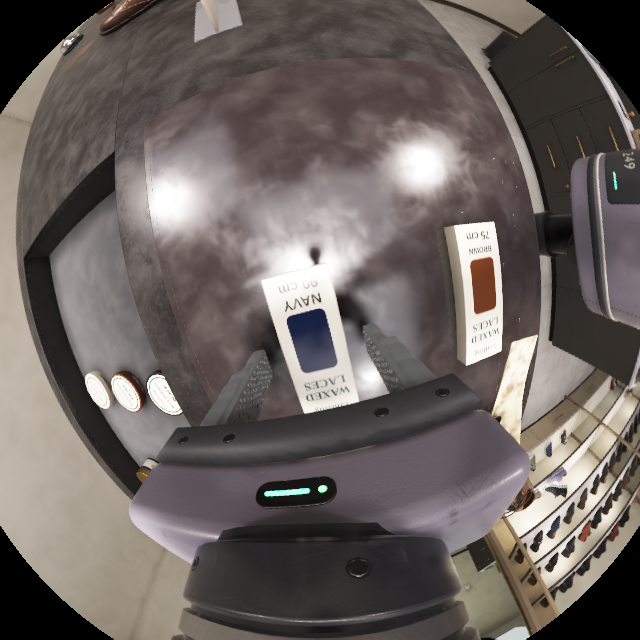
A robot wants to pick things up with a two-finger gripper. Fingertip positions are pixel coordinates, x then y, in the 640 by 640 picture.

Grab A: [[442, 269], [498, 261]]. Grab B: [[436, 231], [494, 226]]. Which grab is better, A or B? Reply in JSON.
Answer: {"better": "A", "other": "off_balance"}

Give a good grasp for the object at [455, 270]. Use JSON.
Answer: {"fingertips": [[438, 287], [502, 265]]}

